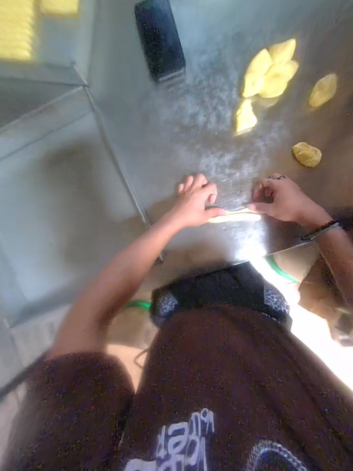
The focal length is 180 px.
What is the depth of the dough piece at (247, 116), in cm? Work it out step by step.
Edges: (246, 99), (246, 131)
Physical size ≈ 7.2 cm
Size in the image = 131 - 99 = 32 px
Distance = focal length · physical size / size in the image = 180 · 7.2 / 32 = 40.5 cm
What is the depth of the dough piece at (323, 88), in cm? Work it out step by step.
Edges: (335, 74), (312, 107)
Physical size ≈ 8.6 cm
Size in the image = √((335 - 312)² + (107 - 74)²) = 40 px
Distance = focal length · physical size / size in the image = 180 · 8.6 / 40 = 38.7 cm
